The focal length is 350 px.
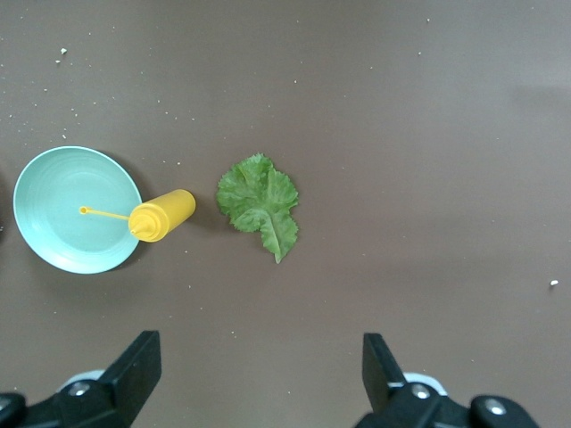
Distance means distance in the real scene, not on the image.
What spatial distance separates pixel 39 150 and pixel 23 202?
0.085 meters

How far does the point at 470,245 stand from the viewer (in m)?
0.560

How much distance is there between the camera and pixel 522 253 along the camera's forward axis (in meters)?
0.562

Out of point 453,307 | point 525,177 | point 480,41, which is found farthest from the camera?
point 453,307

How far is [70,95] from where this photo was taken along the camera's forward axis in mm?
514

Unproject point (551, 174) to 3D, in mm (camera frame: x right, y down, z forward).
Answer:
(414, -65, 537)

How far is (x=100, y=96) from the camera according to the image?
0.514 metres

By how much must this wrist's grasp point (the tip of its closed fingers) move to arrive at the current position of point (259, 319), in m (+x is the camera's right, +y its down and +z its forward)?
(-0.038, 0.117, 0.421)

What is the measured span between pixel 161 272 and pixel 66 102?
11.75 inches

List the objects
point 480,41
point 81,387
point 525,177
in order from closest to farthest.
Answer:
point 81,387 < point 480,41 < point 525,177

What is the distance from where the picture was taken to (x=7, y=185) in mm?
541

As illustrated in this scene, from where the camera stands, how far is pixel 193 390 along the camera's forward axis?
61.1 cm

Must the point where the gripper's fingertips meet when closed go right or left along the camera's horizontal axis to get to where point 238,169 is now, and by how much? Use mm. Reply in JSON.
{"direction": "left", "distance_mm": 65}

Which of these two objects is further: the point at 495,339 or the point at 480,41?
the point at 495,339

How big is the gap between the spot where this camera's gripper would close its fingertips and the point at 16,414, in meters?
0.094

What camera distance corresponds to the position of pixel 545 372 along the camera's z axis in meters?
0.604

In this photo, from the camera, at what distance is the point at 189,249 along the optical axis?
561 mm

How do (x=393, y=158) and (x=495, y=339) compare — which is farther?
(x=495, y=339)

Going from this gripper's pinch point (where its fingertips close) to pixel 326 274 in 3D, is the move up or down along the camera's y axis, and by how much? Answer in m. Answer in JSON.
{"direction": "down", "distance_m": 0.037}

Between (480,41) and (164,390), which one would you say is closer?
(480,41)

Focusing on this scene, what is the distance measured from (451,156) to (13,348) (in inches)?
31.55

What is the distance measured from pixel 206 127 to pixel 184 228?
0.535 feet

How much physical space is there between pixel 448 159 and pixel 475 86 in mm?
113

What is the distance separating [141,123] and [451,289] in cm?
56.5

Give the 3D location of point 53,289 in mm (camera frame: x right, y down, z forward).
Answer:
(-393, 124, 575)

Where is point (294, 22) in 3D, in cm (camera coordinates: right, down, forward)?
(1.0, -27.9, 49.5)

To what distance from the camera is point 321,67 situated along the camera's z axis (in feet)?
1.663
